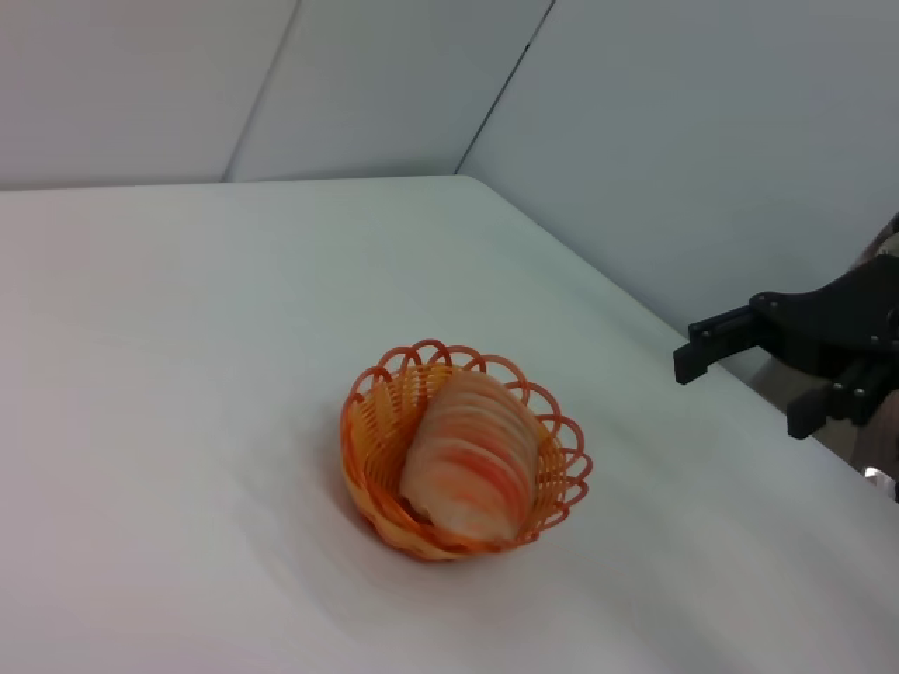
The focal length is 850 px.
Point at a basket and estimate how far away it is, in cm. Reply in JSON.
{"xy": [368, 423], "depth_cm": 46.0}
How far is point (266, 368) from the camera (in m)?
0.500
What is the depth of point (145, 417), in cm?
42.0
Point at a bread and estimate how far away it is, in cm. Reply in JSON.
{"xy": [471, 455], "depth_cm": 44.0}
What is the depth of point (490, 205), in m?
0.954
